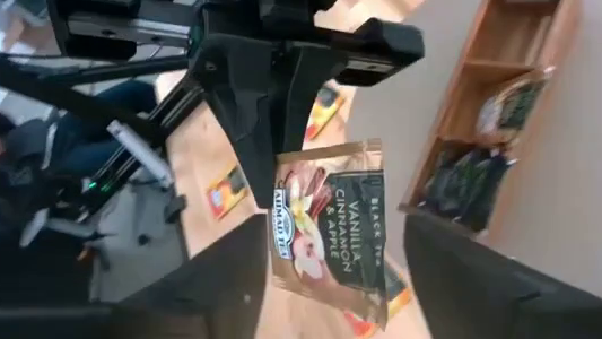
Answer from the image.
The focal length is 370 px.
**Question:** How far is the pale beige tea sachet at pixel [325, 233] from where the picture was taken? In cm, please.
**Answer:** around 14 cm

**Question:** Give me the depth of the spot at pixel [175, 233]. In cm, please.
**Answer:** around 64 cm

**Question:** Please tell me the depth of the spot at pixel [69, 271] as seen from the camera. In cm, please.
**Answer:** around 184 cm

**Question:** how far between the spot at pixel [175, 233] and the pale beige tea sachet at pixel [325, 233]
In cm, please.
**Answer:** around 55 cm

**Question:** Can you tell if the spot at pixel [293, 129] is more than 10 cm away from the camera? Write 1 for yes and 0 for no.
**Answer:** 1

